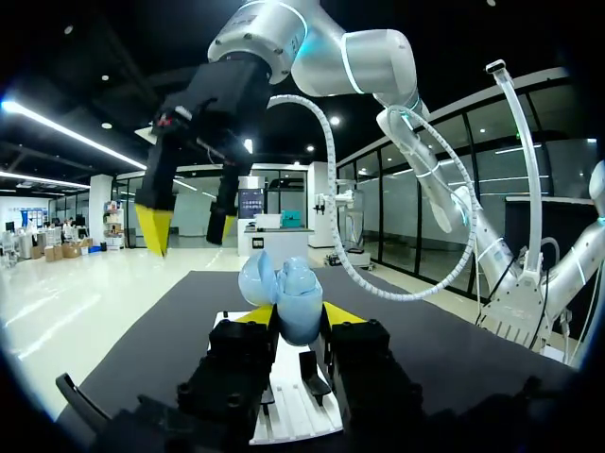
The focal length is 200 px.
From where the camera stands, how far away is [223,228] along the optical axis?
19.2 centimetres

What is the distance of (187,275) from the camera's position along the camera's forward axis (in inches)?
24.82

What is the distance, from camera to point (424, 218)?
2537mm

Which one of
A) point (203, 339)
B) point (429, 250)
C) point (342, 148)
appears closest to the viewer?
point (203, 339)

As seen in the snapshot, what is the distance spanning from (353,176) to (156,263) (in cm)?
451.8

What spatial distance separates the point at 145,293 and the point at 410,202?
3884 millimetres

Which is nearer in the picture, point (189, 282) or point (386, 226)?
point (189, 282)

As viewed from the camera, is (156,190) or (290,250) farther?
(290,250)

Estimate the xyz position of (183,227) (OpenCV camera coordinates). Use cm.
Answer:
(-317.8, -5.1, 451.4)

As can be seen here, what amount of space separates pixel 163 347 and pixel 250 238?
2344 millimetres

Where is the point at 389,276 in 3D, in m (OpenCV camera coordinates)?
(1.187, 0.665, 2.579)

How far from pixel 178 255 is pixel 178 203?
1647 mm

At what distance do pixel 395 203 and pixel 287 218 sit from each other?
1.85 meters

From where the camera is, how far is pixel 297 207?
16.192 feet

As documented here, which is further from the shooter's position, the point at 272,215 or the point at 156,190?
the point at 272,215

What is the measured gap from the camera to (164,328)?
27.3cm

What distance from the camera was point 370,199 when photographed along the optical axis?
3.84 metres

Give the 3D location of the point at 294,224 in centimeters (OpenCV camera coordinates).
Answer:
(-17.1, -8.7, 303.7)

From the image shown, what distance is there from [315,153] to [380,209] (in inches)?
90.69

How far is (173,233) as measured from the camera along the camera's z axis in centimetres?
445.1

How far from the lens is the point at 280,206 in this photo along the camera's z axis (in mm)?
4864

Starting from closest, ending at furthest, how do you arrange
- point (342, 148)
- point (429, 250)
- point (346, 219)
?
point (429, 250), point (346, 219), point (342, 148)

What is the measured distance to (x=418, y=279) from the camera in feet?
7.69
